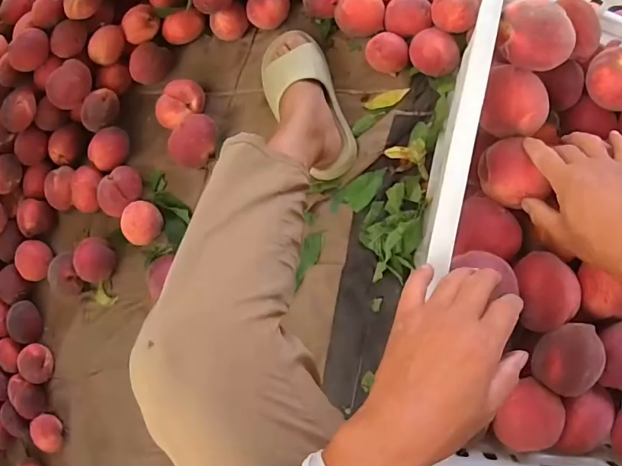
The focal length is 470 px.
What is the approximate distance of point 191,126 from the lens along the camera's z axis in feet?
2.157

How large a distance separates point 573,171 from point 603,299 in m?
0.139

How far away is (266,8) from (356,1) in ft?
0.449

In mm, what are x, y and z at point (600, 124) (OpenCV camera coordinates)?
(309, -134, 439)

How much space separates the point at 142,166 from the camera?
72.0 centimetres

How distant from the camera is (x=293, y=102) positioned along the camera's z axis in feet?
1.902

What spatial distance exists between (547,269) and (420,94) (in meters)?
0.354

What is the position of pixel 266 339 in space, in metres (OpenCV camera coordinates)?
(-0.032, 0.072, 0.321)

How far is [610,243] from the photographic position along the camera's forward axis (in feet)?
0.937

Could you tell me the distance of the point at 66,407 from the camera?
715 millimetres

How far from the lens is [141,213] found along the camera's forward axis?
0.657 meters

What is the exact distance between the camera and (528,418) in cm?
33.8

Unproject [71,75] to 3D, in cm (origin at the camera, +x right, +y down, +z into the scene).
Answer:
(-38.1, -24.6, 62.4)

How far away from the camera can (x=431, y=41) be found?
0.599 m

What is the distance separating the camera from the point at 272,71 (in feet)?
2.119
